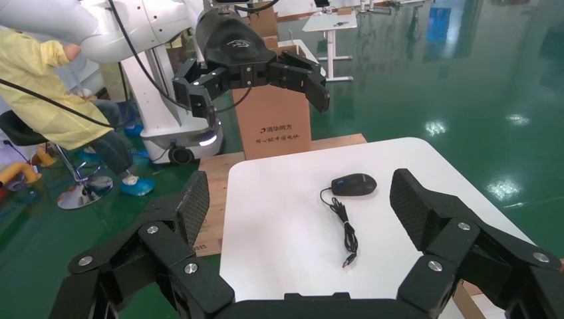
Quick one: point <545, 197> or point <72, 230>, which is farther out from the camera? point <72, 230>
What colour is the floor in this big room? The floor is green.
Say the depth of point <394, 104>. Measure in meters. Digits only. 2.45
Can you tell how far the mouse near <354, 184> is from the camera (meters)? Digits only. 0.67
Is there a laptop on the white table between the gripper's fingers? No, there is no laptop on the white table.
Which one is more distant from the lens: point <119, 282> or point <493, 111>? point <493, 111>
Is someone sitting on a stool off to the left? Yes, someone is.
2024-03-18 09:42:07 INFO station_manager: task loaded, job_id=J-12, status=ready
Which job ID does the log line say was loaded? J-12
